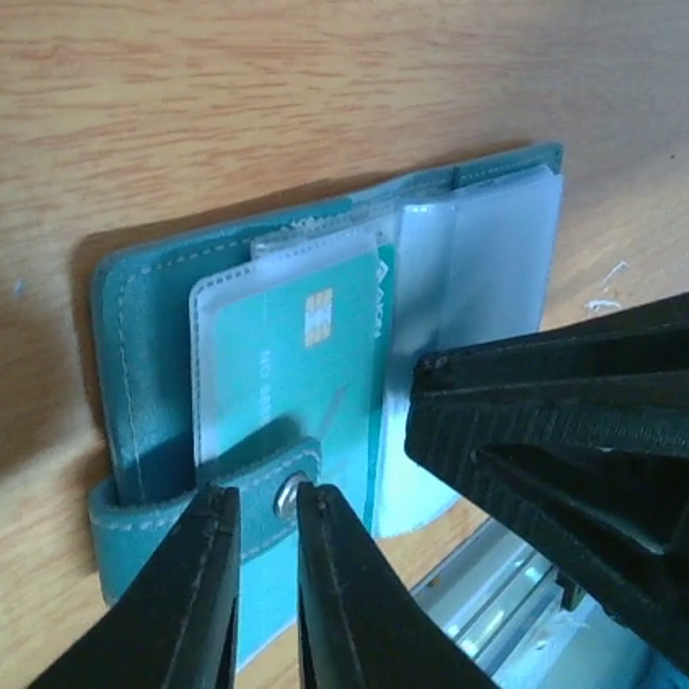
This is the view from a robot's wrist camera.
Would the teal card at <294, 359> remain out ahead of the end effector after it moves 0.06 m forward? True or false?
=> false
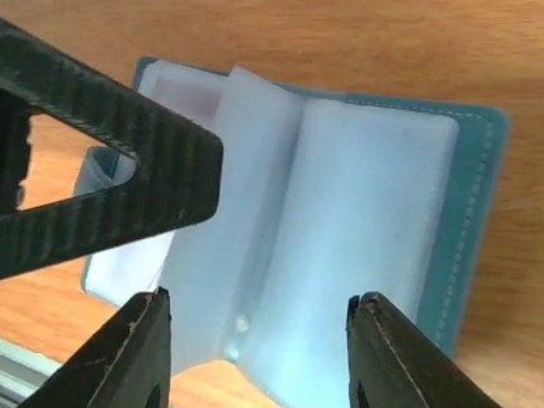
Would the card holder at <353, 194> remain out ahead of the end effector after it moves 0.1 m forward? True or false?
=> false
